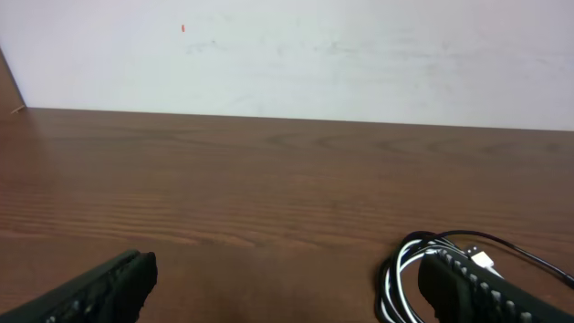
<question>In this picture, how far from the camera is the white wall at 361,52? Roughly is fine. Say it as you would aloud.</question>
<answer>fifty-four centimetres</answer>
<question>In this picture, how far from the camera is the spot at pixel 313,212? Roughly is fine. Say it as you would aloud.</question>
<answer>thirty-seven centimetres</answer>
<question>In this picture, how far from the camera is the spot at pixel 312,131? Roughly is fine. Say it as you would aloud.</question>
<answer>fifty-seven centimetres</answer>
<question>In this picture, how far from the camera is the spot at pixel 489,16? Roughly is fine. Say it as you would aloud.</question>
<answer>fifty-one centimetres</answer>
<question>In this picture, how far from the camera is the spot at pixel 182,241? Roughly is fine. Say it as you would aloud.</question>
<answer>thirty-two centimetres</answer>
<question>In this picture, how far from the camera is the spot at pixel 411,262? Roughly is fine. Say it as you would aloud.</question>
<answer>thirty centimetres</answer>
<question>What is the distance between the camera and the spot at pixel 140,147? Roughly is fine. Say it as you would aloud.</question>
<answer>forty-nine centimetres</answer>
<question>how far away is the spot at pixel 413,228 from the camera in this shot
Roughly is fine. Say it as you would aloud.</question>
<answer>thirty-five centimetres</answer>
